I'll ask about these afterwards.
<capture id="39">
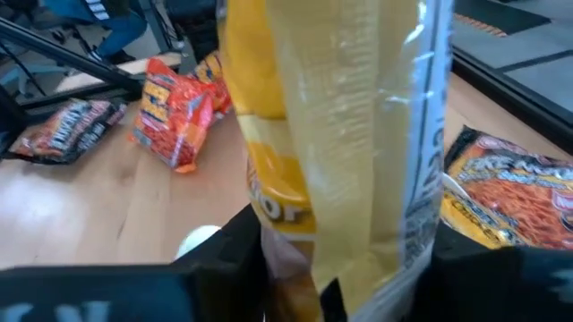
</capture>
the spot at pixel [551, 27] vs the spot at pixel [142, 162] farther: spot at pixel [551, 27]
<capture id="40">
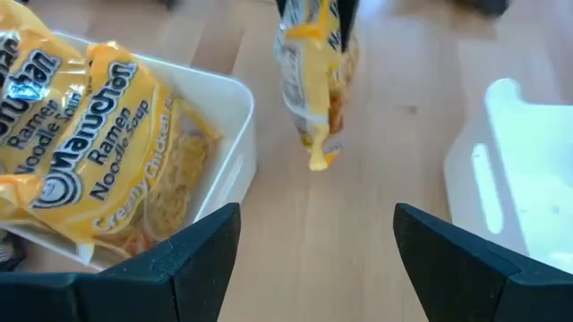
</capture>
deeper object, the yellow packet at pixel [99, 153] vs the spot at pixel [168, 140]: spot at pixel [168, 140]
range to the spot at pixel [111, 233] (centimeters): 16
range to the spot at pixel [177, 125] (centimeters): 21
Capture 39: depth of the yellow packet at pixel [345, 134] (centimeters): 5
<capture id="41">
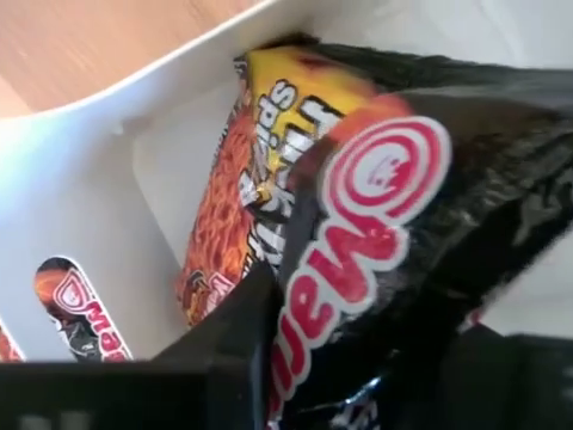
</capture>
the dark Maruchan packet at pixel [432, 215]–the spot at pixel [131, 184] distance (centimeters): 15
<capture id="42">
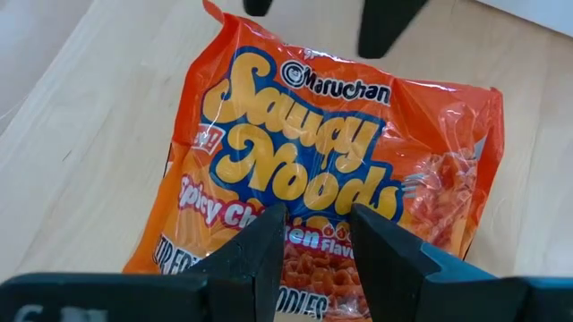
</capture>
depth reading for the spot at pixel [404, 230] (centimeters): 8
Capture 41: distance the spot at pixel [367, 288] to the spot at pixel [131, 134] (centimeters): 14
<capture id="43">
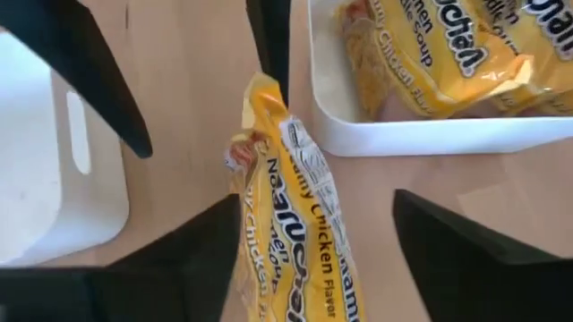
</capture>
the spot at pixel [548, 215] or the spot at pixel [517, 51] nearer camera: spot at pixel [517, 51]
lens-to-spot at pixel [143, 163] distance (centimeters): 24
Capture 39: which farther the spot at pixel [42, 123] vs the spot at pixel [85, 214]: spot at pixel [42, 123]
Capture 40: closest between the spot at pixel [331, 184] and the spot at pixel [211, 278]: spot at pixel [211, 278]
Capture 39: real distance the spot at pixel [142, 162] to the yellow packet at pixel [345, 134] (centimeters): 40
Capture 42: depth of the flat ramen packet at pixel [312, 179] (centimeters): 10
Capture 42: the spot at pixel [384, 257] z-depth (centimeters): 8
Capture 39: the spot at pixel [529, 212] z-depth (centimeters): 23
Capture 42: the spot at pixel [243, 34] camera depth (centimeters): 10
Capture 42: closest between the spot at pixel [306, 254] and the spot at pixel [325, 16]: spot at pixel [306, 254]
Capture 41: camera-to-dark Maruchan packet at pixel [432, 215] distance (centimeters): 6
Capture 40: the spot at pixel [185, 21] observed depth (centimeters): 33
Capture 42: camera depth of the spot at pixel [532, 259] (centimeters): 14
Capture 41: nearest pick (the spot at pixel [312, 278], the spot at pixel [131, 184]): spot at pixel [312, 278]
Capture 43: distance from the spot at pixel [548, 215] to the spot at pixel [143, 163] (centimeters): 32
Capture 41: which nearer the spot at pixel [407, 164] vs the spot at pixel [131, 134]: spot at pixel [407, 164]
